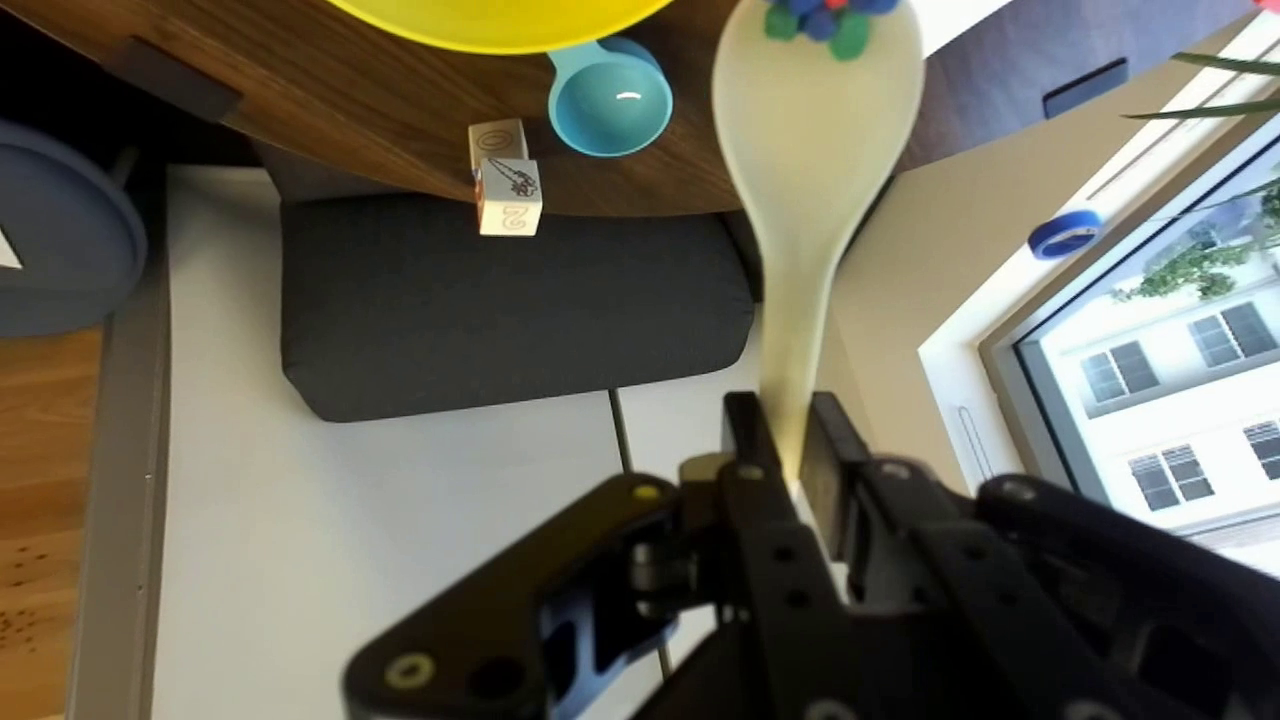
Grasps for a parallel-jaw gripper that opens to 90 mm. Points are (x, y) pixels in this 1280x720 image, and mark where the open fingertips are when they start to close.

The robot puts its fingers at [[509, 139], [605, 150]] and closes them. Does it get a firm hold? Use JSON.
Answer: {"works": false, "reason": "slips"}

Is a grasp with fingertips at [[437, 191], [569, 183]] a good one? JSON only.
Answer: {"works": true}

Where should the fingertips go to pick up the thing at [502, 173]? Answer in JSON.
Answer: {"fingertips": [[453, 171], [551, 174]]}

